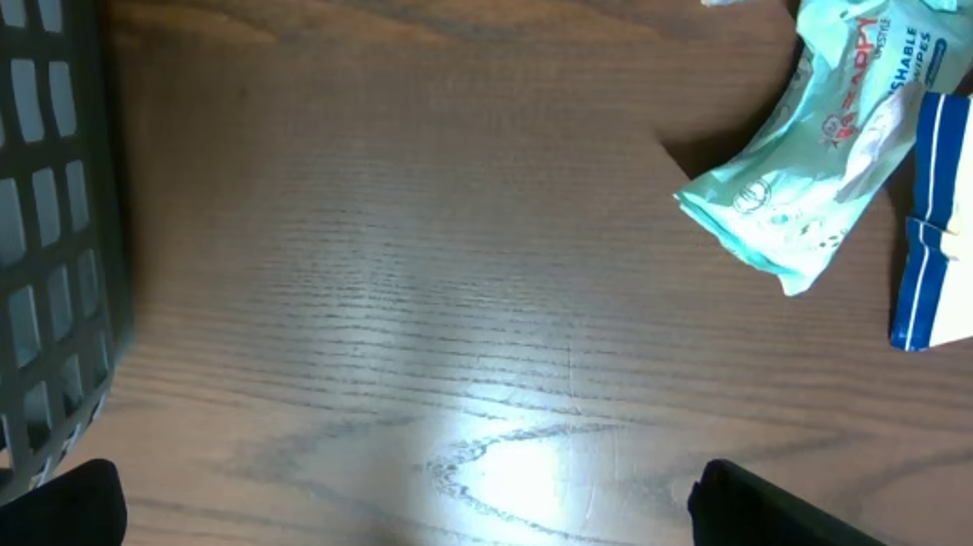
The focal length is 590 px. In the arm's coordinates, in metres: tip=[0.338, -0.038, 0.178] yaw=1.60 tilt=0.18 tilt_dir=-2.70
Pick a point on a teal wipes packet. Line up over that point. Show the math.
Teal wipes packet: pixel (888, 31)
Spot straight below the gripper: (430, 242)
Gap right in the image ≈ 0.155 m
Gap up in the image ≈ 0.087 m
Image right, in the arm's axes = (cos(yaw), sin(yaw)) = (cos(1.60), sin(1.60)) = (-0.029, 1.000)
Image up, in the arm's axes = (-sin(yaw), cos(yaw)) = (-1.000, -0.029)
Move = gap right × image right + gap up × image up = 0.155 × (-0.029, 1.000) + 0.087 × (-1.000, -0.029) = (-0.091, 0.152) m
Goal = tip + move = (0.338, -0.038) + (-0.091, 0.152) = (0.247, 0.114) m
Distance to move = √((-0.091)² + 0.152²) = 0.177 m
Lined up to begin with (within 0.02 m)? 0.177 ≥ 0.02, so no
